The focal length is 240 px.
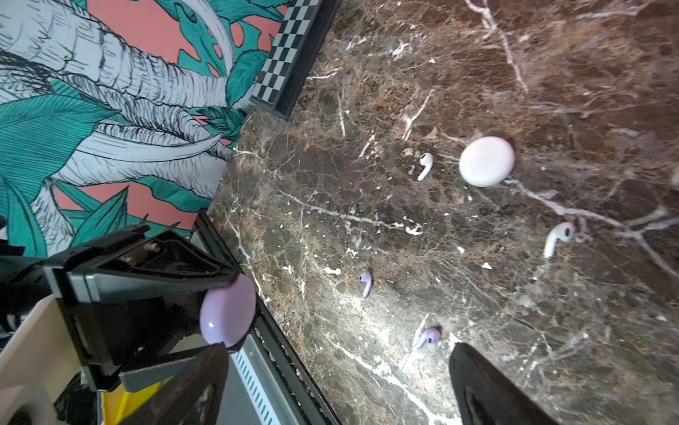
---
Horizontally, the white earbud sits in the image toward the right.
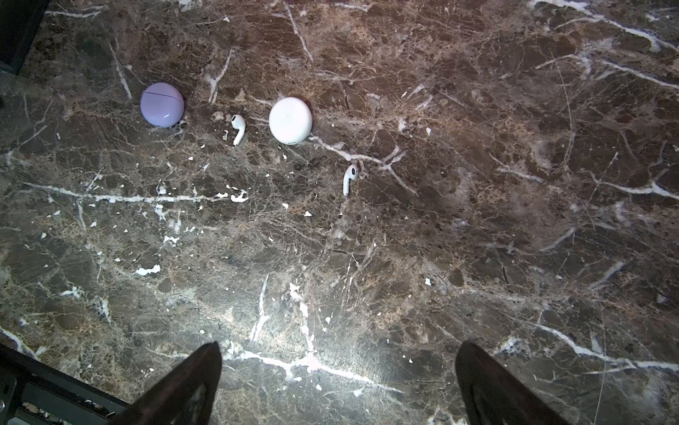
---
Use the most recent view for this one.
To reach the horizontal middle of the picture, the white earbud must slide right.
